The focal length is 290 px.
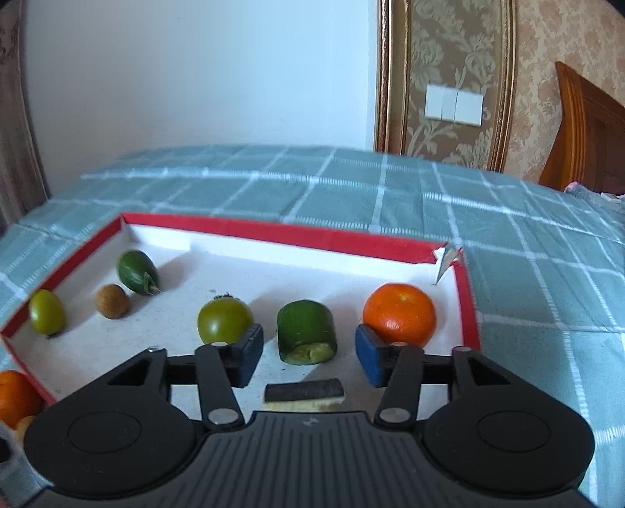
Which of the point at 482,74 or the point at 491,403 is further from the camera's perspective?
the point at 482,74

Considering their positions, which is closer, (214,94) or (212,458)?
(212,458)

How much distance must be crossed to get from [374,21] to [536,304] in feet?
2.405

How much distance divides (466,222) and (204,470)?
0.341 meters

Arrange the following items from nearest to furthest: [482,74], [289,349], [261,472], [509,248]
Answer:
[261,472] < [289,349] < [509,248] < [482,74]

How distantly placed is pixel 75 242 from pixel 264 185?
0.887 ft

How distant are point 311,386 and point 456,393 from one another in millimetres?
72

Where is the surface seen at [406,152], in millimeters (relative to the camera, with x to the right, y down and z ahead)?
(254, -287, 706)

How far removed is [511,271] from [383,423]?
25.1cm

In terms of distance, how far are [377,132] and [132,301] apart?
2.196 feet

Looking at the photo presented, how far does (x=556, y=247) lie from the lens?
0.868 ft

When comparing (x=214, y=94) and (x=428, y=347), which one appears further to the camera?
(x=214, y=94)

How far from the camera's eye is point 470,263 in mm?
242

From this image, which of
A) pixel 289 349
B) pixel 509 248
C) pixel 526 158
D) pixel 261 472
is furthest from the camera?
pixel 526 158

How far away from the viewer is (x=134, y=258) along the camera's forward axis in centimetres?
20.1

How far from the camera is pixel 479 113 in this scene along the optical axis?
0.625m

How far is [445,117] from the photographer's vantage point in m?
0.643

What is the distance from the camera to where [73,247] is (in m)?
0.277

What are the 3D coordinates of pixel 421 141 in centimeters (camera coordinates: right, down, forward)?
(29.3, -31.5, 68.7)

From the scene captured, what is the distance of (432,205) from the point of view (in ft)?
1.091

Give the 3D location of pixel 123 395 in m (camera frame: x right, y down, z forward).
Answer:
(-0.045, 0.033, 0.055)

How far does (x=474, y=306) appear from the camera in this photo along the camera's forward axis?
0.152 meters

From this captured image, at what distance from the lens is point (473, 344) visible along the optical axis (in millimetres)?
136
